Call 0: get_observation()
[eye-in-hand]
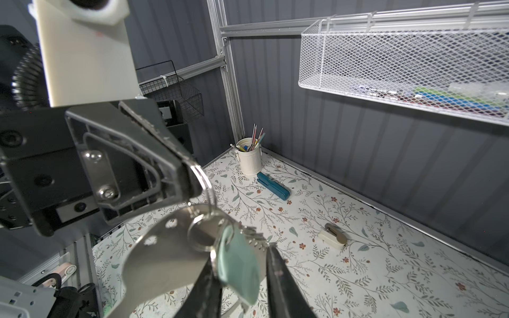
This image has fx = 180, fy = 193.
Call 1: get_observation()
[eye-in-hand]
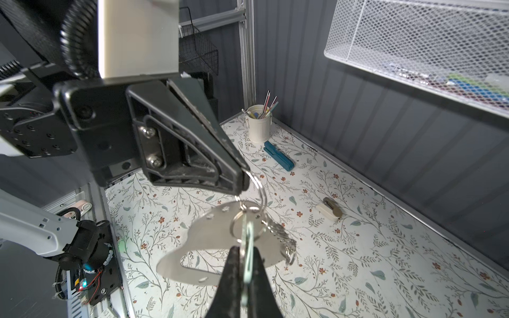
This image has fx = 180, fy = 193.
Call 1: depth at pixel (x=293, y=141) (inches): 29
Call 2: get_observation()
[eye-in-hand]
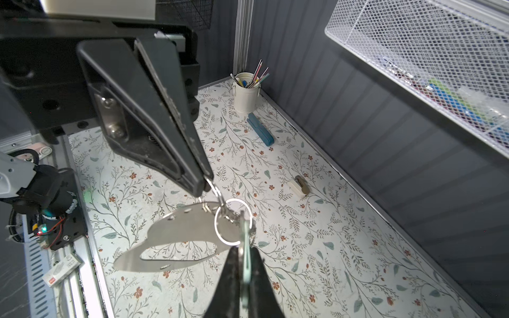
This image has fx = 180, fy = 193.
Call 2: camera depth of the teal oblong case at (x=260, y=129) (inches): 26
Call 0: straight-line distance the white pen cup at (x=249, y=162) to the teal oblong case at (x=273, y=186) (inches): 5
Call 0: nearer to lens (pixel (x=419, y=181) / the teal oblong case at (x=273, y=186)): pixel (x=419, y=181)
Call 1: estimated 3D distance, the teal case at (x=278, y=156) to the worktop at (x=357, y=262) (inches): 14
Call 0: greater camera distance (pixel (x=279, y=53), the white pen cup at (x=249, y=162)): white pen cup at (x=249, y=162)
